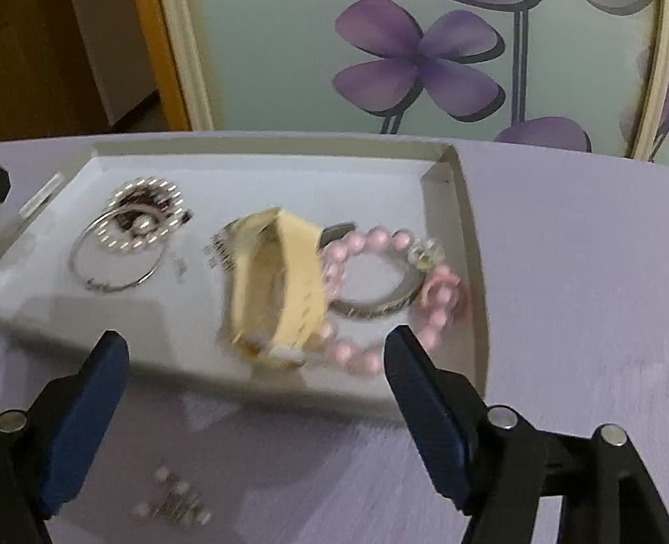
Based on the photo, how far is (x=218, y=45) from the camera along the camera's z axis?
607 millimetres

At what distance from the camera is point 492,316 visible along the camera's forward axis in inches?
8.17

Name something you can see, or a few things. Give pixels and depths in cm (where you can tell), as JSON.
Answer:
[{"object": "desk", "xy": [633, 327]}, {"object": "earrings", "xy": [175, 497], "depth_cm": 14.4}, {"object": "tray", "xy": [474, 259], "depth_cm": 20.4}]

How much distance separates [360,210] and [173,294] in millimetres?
127

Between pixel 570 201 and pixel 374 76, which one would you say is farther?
pixel 374 76

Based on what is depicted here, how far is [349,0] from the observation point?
0.533 m

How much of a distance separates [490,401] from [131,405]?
163 mm

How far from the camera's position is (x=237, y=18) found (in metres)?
0.569

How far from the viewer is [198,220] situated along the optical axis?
26.6 centimetres

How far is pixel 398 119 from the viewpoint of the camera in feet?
2.194

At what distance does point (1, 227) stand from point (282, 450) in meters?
0.301

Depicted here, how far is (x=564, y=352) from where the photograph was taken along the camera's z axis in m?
0.188

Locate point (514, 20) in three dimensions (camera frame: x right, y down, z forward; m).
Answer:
(0.291, -0.360, 0.512)

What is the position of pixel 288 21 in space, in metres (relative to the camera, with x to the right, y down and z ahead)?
(-0.059, -0.385, 0.568)

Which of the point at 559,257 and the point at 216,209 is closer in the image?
the point at 559,257

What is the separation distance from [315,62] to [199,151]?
40.3cm

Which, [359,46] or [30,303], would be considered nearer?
[30,303]

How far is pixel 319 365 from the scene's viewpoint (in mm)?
190
